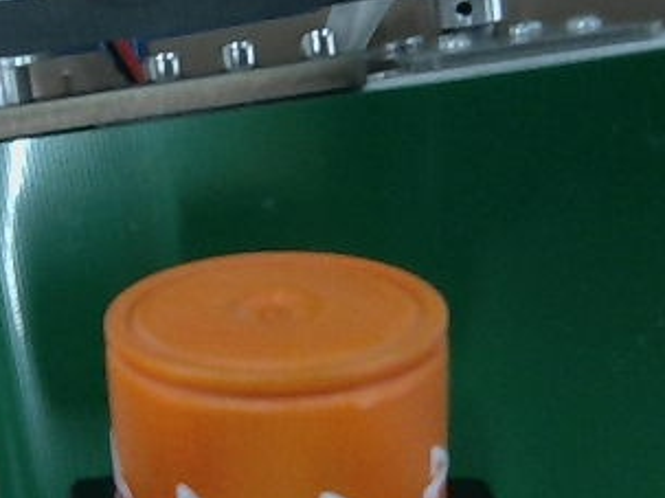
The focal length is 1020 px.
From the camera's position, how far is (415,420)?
0.455ft

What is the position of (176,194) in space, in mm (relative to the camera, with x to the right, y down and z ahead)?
(-27, -10, 178)

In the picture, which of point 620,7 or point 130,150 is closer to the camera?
point 130,150

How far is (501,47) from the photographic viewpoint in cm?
18.8

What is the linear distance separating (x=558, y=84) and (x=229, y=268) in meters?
0.069

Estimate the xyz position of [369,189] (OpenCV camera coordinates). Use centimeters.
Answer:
(0.7, -1.1, 18.4)

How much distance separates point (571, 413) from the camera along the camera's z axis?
0.200 metres

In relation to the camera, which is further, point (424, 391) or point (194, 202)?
point (194, 202)

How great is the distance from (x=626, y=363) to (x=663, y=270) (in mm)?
18

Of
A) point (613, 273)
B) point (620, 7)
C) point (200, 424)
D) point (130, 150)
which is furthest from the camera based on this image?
point (620, 7)

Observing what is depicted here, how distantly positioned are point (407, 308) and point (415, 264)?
0.040 meters

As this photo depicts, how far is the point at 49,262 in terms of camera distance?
0.176 metres

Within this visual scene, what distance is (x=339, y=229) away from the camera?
0.606 feet

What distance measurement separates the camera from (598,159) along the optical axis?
191 mm

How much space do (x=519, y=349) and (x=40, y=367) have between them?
0.287 ft

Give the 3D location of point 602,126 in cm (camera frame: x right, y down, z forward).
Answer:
(4.8, -2.2, 19.0)

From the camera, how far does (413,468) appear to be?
0.140 m

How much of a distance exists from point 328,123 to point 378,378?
0.060 meters

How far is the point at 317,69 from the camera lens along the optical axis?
0.177 meters

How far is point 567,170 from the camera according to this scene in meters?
0.190

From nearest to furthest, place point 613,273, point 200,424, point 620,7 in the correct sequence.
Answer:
point 200,424 < point 613,273 < point 620,7

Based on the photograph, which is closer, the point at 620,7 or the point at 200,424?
the point at 200,424

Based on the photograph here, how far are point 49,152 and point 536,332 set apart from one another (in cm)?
9.5
